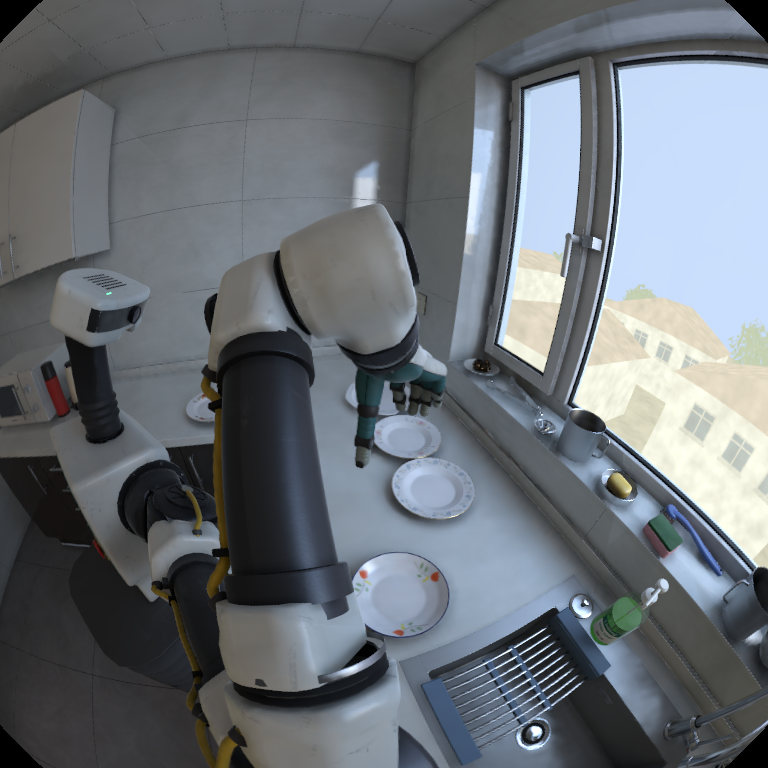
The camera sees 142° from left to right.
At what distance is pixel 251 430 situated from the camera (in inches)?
4.74

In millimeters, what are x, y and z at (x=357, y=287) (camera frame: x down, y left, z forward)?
(-49, 14, 153)

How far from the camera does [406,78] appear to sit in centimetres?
100.1

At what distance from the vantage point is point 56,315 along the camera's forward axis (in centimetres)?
19.4

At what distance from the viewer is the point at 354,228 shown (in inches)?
5.80

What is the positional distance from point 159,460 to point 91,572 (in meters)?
0.405

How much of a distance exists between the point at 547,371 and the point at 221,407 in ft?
3.109

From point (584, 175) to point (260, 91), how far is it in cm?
135.1

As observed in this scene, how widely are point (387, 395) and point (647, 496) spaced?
988 millimetres

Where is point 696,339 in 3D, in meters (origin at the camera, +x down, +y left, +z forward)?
(-2.521, -17.705, 10.995)

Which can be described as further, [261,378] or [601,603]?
[601,603]

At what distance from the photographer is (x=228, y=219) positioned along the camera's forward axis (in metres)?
1.126

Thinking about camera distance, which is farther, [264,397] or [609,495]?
[609,495]

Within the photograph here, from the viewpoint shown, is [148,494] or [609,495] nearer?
[148,494]

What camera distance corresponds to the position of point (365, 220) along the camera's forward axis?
5.83 inches

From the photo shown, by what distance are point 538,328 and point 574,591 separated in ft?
34.428

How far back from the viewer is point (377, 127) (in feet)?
3.661

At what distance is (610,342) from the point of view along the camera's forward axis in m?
10.363

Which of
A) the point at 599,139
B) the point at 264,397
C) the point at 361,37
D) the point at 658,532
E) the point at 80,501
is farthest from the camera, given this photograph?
the point at 361,37

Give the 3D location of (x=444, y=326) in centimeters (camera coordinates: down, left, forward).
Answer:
(-22.7, -23.9, 119.3)

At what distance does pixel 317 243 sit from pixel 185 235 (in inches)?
55.19

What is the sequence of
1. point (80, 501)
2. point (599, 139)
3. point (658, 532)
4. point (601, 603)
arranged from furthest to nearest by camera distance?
point (599, 139), point (601, 603), point (658, 532), point (80, 501)

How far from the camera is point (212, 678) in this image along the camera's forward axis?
0.105 meters
